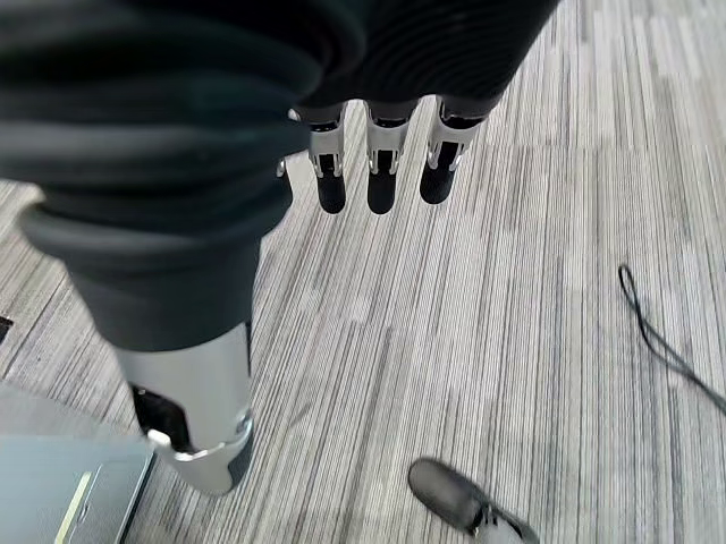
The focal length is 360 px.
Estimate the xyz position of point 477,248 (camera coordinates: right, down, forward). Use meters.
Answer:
(0.264, -0.078, 0.706)

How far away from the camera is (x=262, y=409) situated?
25.22 inches

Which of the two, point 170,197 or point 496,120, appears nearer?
point 170,197

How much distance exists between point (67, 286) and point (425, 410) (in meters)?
0.801

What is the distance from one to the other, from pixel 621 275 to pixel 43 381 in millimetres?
1118

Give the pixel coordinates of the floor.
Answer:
[511, 341]

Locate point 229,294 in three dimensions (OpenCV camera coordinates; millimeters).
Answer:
(-18, 1, 56)

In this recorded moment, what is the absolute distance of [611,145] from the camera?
75.5 cm

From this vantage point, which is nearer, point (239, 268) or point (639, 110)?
point (239, 268)

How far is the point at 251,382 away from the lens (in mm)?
662

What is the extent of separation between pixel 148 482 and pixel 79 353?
31.2 cm

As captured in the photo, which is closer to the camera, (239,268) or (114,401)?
(239,268)

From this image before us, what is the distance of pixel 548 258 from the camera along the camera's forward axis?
0.681 metres

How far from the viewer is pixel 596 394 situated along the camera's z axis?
1.904 feet

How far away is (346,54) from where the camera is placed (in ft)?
0.215

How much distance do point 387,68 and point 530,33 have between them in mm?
31

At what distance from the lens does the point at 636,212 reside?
693 millimetres

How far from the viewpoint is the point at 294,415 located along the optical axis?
0.629 meters
